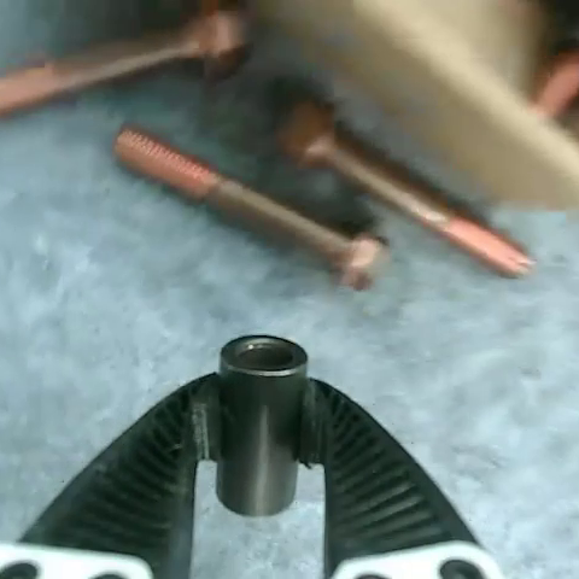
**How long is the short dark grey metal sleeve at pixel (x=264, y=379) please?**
approx. 0.039 metres

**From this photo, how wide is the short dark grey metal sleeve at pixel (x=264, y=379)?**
approx. 0.017 metres

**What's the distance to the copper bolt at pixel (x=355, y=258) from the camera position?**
approx. 0.133 metres

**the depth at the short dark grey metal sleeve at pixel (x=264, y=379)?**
approx. 0.109 metres

